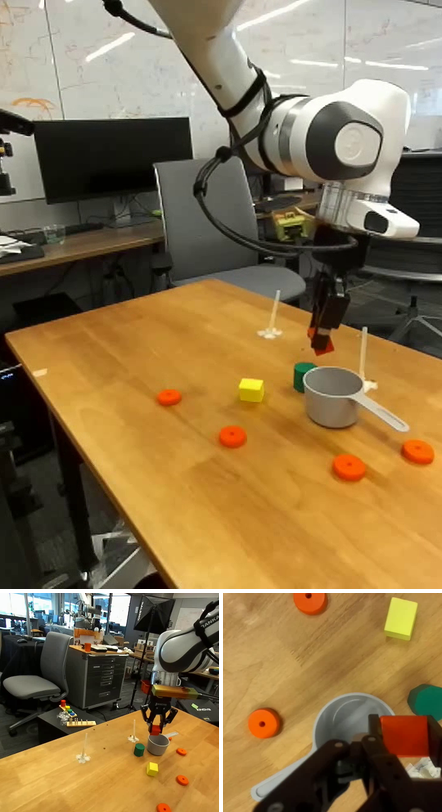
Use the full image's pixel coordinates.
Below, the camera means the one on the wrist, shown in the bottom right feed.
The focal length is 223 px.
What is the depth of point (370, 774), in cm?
10.1
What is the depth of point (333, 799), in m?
0.113
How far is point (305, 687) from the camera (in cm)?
27.2
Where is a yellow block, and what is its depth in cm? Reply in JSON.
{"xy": [401, 618], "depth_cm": 23.2}
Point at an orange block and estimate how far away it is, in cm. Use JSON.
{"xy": [404, 739], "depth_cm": 15.5}
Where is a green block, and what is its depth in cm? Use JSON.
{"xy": [433, 702], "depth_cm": 23.1}
